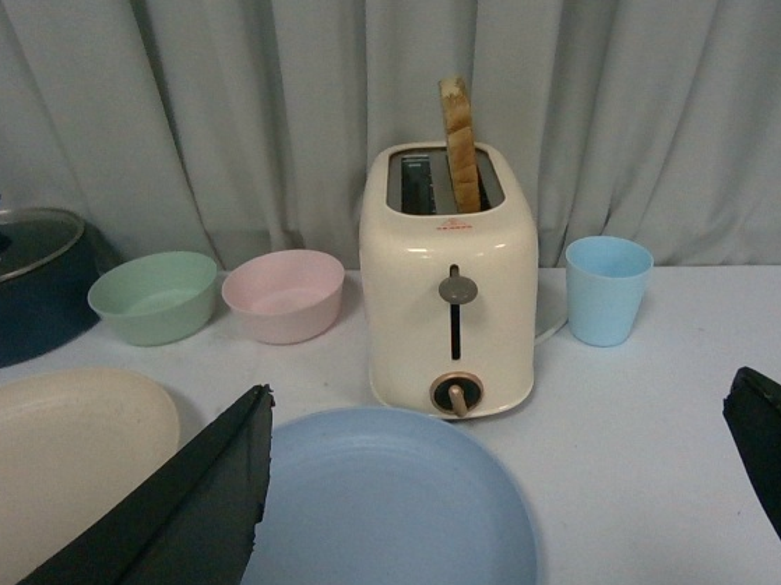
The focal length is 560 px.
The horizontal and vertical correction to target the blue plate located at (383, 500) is 0.04 metres to the left and 0.25 metres down.
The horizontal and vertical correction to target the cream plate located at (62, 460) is 0.28 metres to the left and 0.26 metres down.
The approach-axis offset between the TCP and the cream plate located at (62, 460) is 0.20 metres.
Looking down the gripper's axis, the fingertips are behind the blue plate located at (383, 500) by 0.17 metres.
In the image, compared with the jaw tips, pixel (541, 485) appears lower.
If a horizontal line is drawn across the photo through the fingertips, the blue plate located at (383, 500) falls below it.
